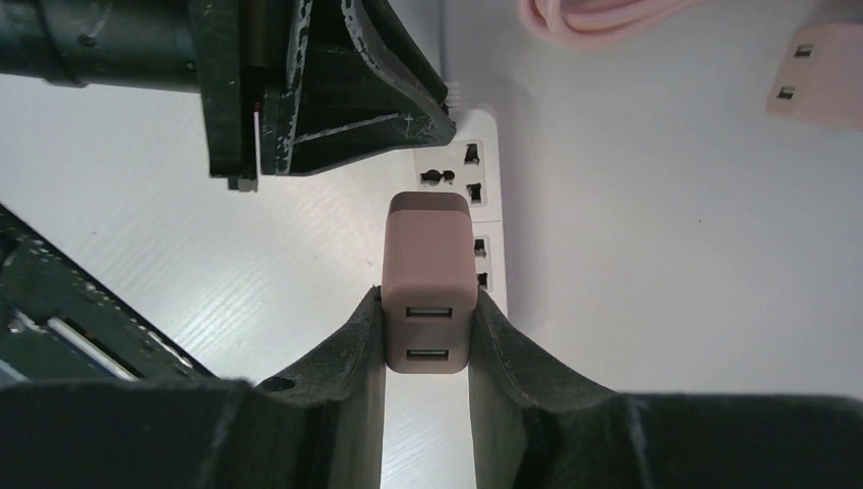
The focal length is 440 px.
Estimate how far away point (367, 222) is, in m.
0.263
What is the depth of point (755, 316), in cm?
26.0
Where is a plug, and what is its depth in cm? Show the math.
Location: (816, 94)
Opposite edges: (814, 25), (814, 121)
Span in pixels = 121 - 25 = 96 px
Actual span: about 4.1 cm
Depth = focal length * actual span / span in pixels = 440 * 4.1 / 96 = 18.8 cm
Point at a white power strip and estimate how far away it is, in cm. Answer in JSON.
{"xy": [457, 167], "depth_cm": 21.7}
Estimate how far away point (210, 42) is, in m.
0.107
